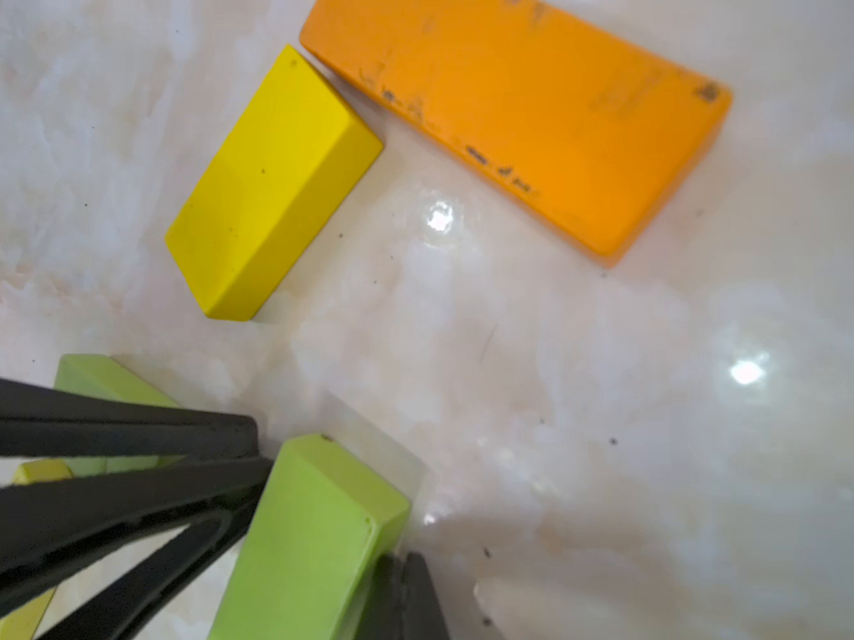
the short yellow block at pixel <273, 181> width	1.3 in
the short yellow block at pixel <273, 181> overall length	2.4 in
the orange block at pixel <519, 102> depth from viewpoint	3.1 in
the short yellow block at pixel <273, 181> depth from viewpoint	4.1 in
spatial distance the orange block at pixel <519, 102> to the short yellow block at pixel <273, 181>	2.3 in
